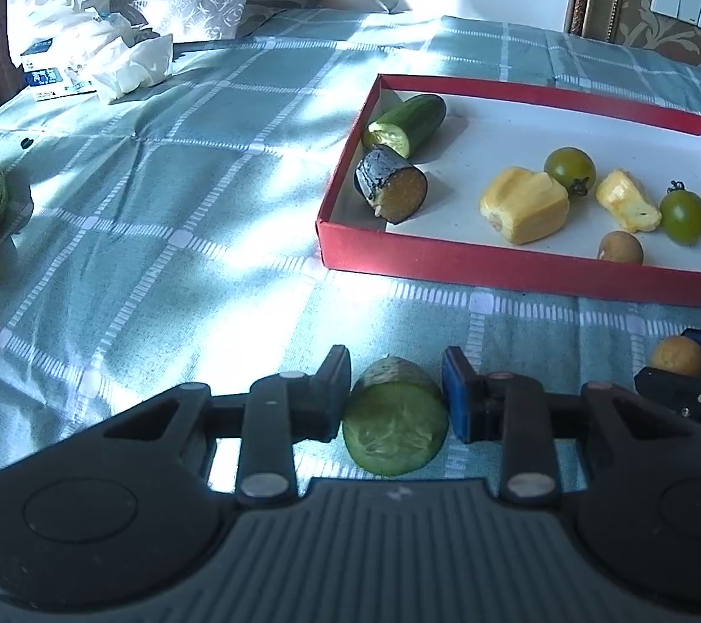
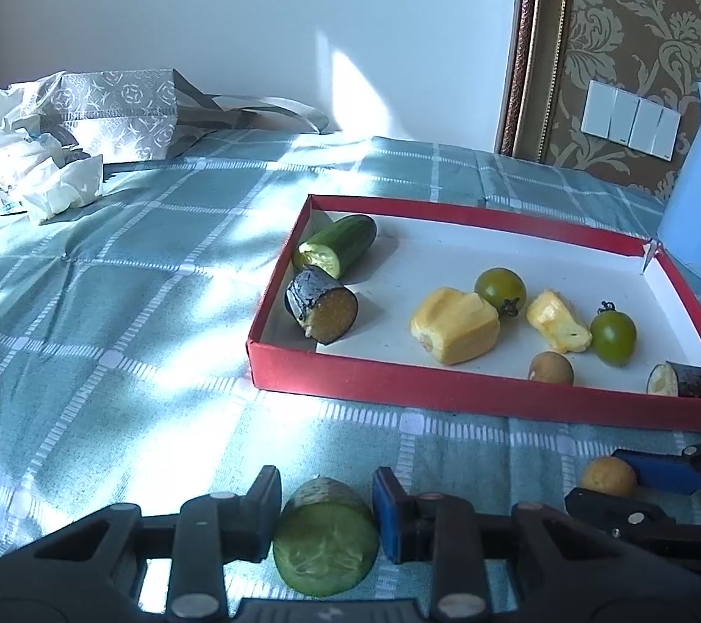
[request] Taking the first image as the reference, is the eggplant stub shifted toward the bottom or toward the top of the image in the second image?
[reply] toward the bottom
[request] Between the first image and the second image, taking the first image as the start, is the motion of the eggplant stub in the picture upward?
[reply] no
